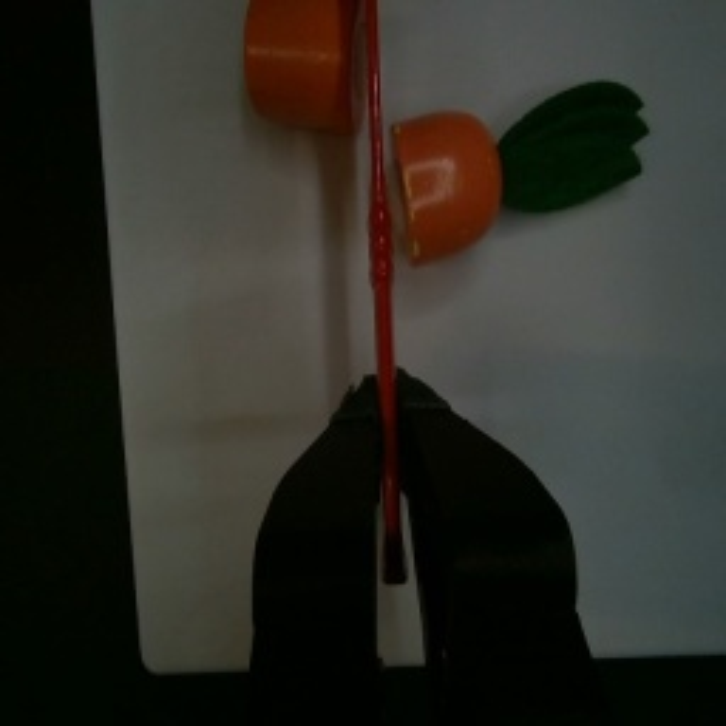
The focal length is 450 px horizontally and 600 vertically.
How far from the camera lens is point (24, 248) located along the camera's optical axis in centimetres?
19.7

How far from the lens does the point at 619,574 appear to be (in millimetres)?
177

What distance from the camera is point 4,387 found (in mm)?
199

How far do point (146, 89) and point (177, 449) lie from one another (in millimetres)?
118

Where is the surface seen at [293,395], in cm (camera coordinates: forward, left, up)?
(18.7, 3.0, -1.1)

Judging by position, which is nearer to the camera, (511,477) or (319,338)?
(511,477)

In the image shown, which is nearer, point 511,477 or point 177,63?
point 511,477

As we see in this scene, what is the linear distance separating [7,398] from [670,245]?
28.7cm

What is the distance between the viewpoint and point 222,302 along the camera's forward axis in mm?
189

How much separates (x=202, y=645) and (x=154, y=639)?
0.02 metres

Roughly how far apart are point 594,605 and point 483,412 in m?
0.07

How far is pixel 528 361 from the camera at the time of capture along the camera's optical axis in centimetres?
17.9

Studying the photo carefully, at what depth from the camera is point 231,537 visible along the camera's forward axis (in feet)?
0.62

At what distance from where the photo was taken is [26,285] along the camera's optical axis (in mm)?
197

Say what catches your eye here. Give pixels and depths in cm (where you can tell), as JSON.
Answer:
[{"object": "chunk", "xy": [296, 52], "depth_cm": 14.9}, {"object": "blade", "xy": [378, 171]}]

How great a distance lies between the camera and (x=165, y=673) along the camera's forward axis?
194mm

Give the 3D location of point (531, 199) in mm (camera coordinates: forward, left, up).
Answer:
(171, -64, 47)

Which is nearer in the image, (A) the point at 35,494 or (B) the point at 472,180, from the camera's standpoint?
(B) the point at 472,180
